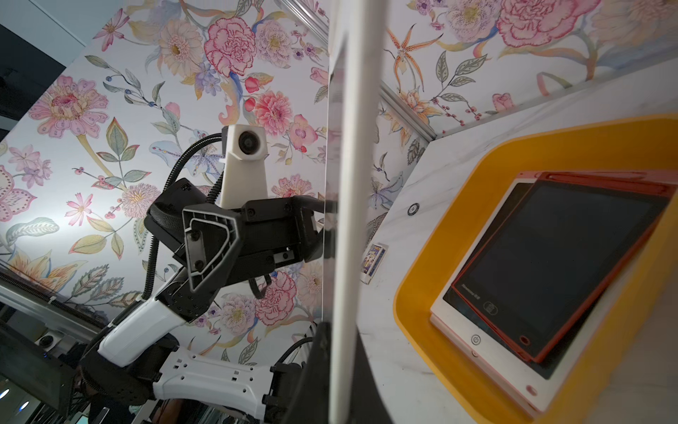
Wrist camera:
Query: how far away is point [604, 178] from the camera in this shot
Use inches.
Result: 12 in.
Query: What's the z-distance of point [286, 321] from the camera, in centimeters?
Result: 77 cm.
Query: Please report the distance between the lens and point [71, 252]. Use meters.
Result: 0.62 m.
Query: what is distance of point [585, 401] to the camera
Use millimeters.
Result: 198 mm.
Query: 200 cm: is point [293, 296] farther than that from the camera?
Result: No.
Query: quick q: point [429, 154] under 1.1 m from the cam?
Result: Yes.
